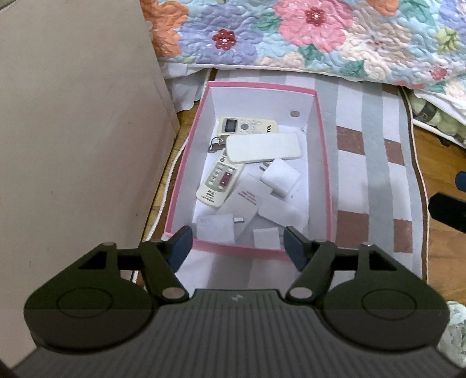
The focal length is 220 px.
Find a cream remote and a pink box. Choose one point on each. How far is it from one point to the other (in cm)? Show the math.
Cream remote: at (212, 192), depth ≈ 39.8 cm
Pink box: at (224, 99), depth ≈ 42.4 cm
Gap in the image plane ≈ 18.8 cm
Depth gap = 42.4 − 39.8 = 2.6 cm
Distance = √(gap in the image plane² + depth gap²) = √(18.8² + 2.6²) = 19.0 cm
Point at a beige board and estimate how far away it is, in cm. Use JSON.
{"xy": [89, 125], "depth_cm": 21.8}
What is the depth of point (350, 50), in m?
0.339
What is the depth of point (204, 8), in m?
0.296
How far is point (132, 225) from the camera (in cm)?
34.9
